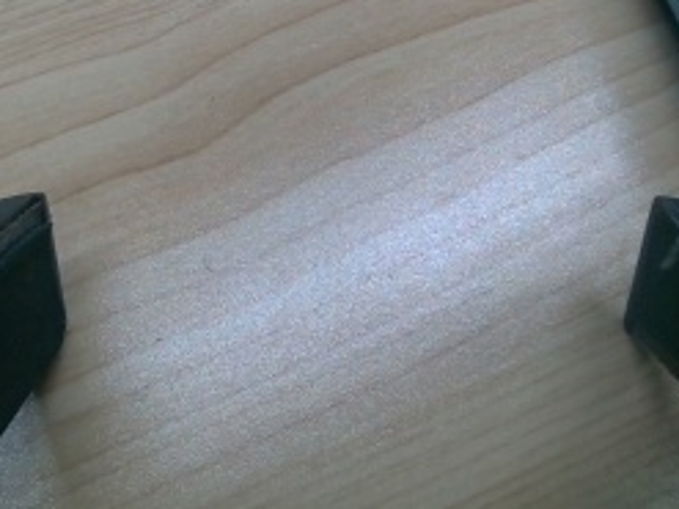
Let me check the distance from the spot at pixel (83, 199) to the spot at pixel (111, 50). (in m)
about 0.033 meters

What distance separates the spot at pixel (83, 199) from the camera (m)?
about 0.104 meters

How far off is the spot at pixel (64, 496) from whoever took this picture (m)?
about 0.088 meters

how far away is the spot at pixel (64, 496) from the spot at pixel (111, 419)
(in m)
about 0.012 meters

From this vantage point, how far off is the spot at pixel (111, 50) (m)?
about 0.115 meters

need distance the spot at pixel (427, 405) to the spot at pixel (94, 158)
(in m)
about 0.073 meters

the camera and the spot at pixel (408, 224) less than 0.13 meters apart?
yes

